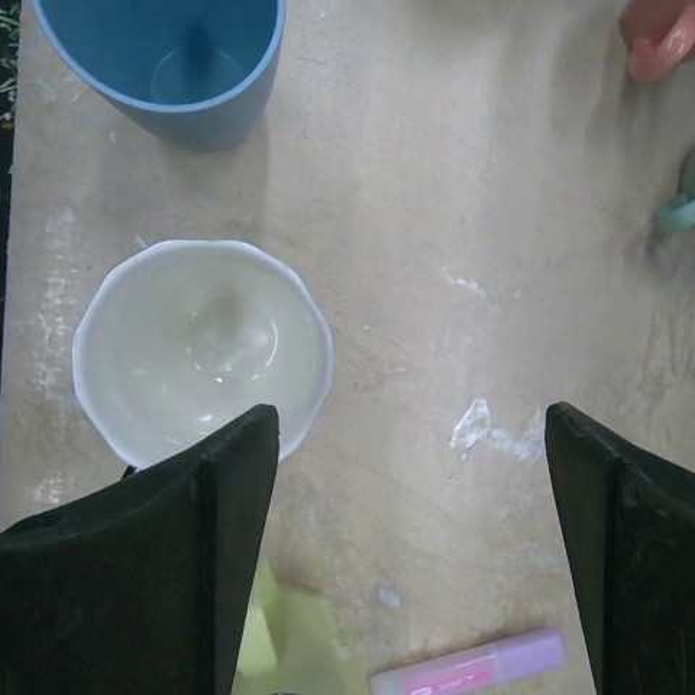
(1) Suppose the blue mug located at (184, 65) gets bumped rightward in the photo. Does that move it toward the centre?
[a] yes
[b] no
Solution: a
(2) If the blue mug swapped spots with whatever lies at the centre of the frame, would the blue mug head right or left?
[a] right
[b] left
Solution: a
